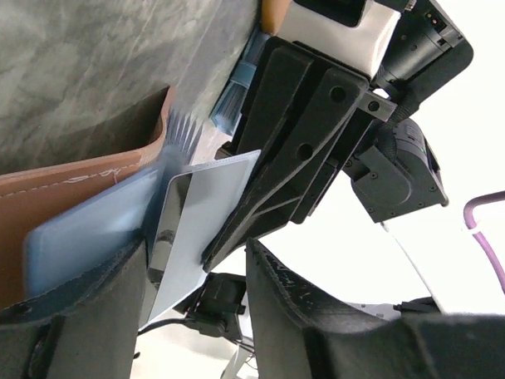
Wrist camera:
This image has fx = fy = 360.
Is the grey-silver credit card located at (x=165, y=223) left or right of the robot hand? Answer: left
